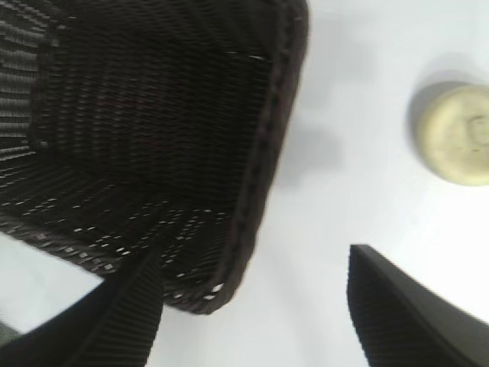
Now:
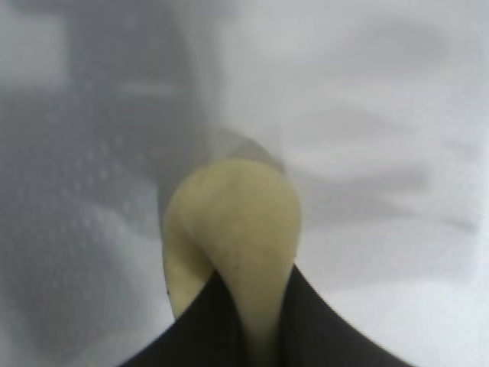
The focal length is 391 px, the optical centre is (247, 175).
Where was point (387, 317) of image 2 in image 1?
out of view
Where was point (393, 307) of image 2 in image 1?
out of view
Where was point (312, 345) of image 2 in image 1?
on the gripper
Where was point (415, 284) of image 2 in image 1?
out of view
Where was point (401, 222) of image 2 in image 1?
out of view
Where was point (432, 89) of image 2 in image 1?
out of view
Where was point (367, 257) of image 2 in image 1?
out of view
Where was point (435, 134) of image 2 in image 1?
out of view
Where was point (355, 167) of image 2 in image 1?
out of view
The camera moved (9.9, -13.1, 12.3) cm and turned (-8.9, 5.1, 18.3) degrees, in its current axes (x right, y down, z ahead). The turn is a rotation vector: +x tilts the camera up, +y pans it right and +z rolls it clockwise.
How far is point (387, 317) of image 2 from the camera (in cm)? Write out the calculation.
Same point in image 1: out of view, so can't triangulate
Depth ≈ 15.0 cm
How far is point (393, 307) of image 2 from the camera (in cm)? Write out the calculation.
Same point in image 1: out of view, so can't triangulate
Depth ≈ 14.9 cm
